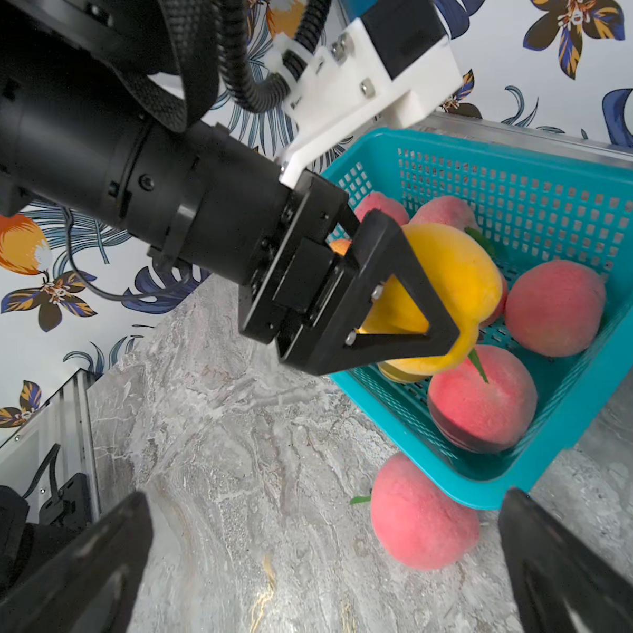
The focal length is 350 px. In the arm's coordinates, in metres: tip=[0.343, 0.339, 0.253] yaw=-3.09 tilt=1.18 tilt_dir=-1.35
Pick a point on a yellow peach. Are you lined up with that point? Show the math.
Yellow peach: pixel (456, 264)
Where the gripper would land if it went straight down: (449, 583)
Error right in the picture: about 0.052 m
Error up in the picture: about 0.118 m
Picture right, in the arm's axes = (cos(yaw), sin(yaw)) = (cos(-3.09), sin(-3.09)) = (-0.999, -0.052)
Picture up, in the arm's axes = (-sin(yaw), cos(yaw)) = (0.052, -0.999)
Move = error right * picture right + error up * picture up = 0.052 * (-0.999, -0.052) + 0.118 * (0.052, -0.999) = (-0.046, -0.121) m
Target = tip + move = (0.343, 0.339) + (-0.046, -0.121) = (0.297, 0.218) m
Length of the move = sqrt((-0.046)^2 + (-0.121)^2) = 0.129 m
Lined up (within 0.02 m)? 0.129 >= 0.02, so no
